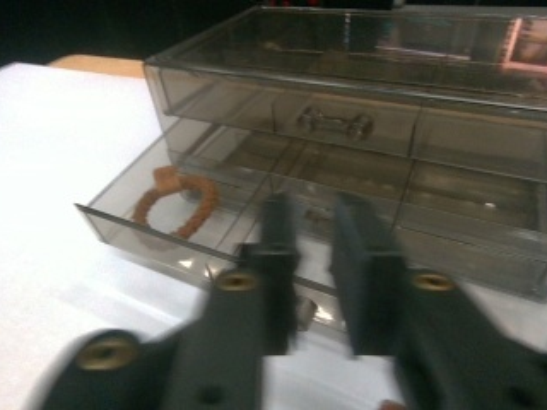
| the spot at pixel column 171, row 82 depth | 21.2 cm. |
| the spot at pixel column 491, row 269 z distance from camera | 19.1 cm. |
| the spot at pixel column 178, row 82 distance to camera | 20.9 cm. |
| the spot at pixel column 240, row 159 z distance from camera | 22.5 cm. |
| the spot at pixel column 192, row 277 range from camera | 22.3 cm. |
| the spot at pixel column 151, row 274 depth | 22.8 cm. |
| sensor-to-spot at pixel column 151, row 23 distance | 139.3 cm. |
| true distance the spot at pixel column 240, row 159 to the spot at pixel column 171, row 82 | 5.8 cm. |
